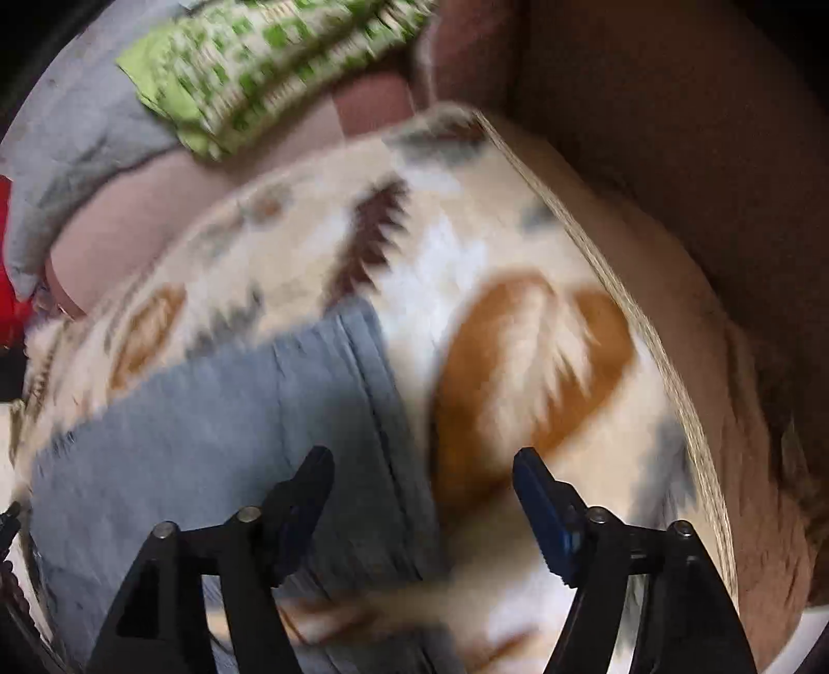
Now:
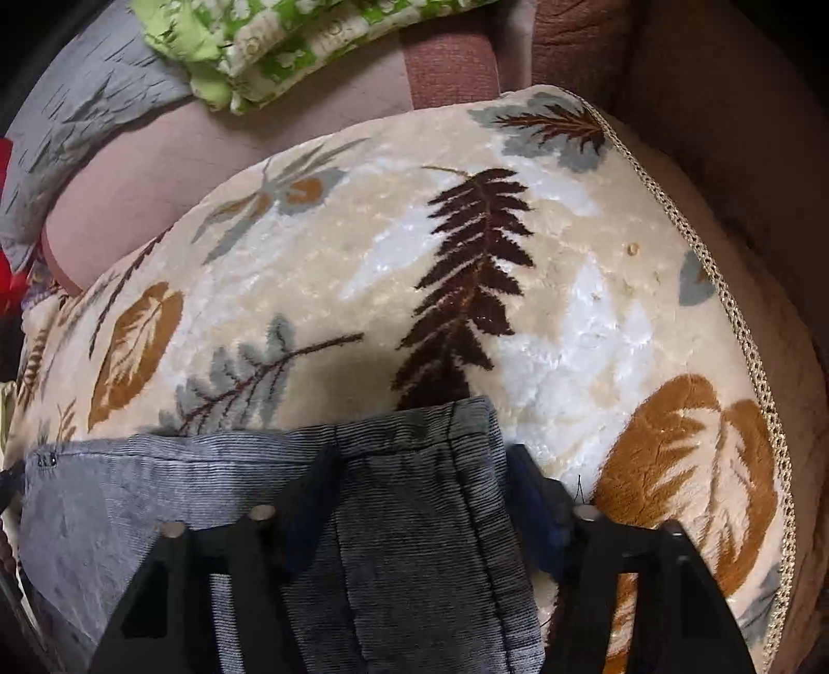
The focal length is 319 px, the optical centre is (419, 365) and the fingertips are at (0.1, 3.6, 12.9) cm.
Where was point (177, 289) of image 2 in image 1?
[180, 286]
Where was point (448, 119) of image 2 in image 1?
[367, 149]
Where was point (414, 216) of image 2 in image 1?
[337, 219]
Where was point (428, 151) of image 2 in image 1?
[351, 176]
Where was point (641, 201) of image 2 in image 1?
[502, 176]
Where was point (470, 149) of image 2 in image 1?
[379, 169]
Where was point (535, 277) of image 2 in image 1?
[408, 239]
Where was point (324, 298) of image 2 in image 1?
[282, 274]
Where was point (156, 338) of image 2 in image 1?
[167, 323]
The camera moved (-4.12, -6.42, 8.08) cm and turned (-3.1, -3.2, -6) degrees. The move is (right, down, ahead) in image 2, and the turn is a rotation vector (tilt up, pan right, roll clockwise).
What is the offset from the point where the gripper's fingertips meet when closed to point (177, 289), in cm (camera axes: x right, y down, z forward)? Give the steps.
Match in image 1: (180, 286)
Lens distortion: too large to triangulate
Estimated depth ≈ 19.4 cm
Right of the camera ≈ -19.2 cm
Down from the camera ≈ -6.0 cm
From the fingertips = (right, down, depth) - fingertips = (-19.2, -6.0, 19.4) - (0.1, 3.6, 12.9) = (-19.3, -9.6, 6.5) cm
Would closing now pinch that exact spot? no
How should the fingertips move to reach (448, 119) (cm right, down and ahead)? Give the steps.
Match in image 1: (367, 149)
Lens distortion: too large to triangulate
Estimated depth ≈ 21.4 cm
Right of the camera ≈ 2.5 cm
Down from the camera ≈ -21.2 cm
From the fingertips = (right, down, depth) - fingertips = (2.5, -21.2, 21.4) - (0.1, 3.6, 12.9) = (2.4, -24.8, 8.5) cm
Would closing now pinch that exact spot? no
